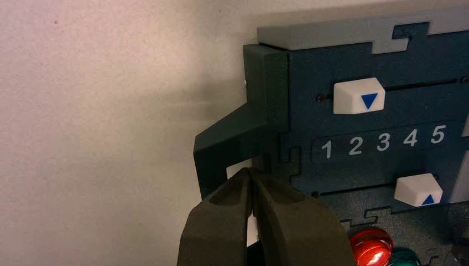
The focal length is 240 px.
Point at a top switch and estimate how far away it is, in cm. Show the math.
Position in the image: (359, 94)
Opposite edges: (356, 80), (361, 113)
Size in pixels = sqrt((361 - 356)**2 + (113 - 80)**2) = 33 px
True size ~ 1.3 cm
Depth = focal length * true size / size in pixels = 240 * 1.3 / 33 = 9.5 cm
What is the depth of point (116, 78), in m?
0.171
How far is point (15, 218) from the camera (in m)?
0.215
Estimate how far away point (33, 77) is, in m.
0.166
